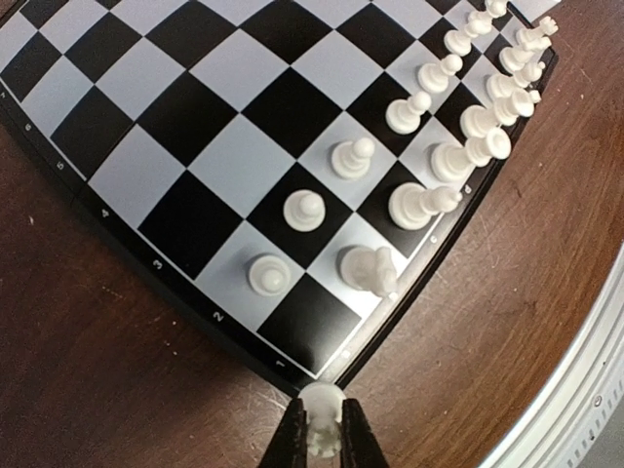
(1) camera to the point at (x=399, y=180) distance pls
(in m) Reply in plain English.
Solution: 0.139 meters or so.
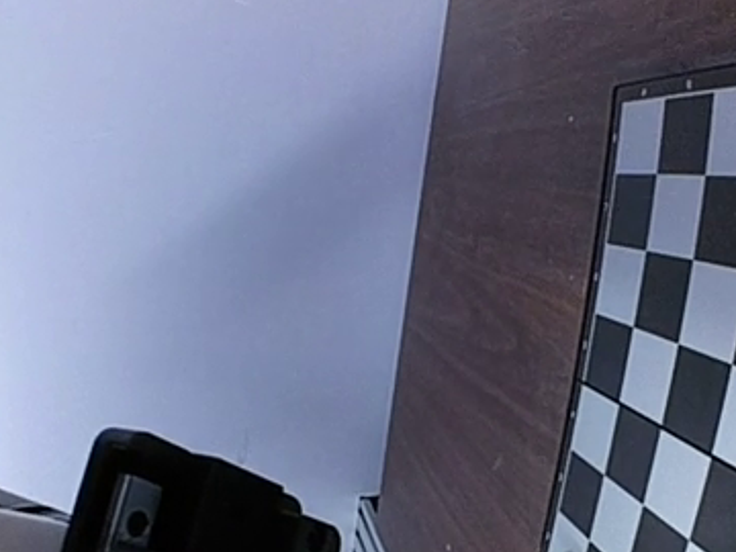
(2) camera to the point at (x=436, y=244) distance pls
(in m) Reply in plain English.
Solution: 0.586 meters or so.
